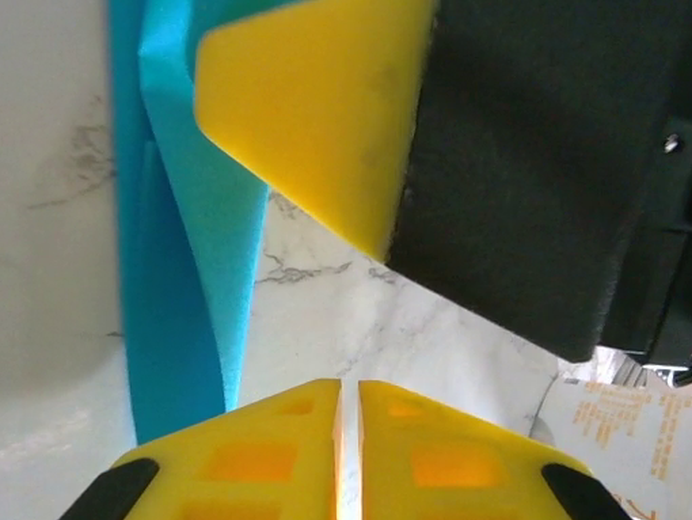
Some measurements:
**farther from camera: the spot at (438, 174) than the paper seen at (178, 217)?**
No

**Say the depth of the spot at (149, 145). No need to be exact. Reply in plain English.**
In this image, the depth of the spot at (149, 145) is roughly 10 cm.

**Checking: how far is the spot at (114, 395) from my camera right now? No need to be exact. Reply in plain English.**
The spot at (114, 395) lies at roughly 11 cm from the camera.

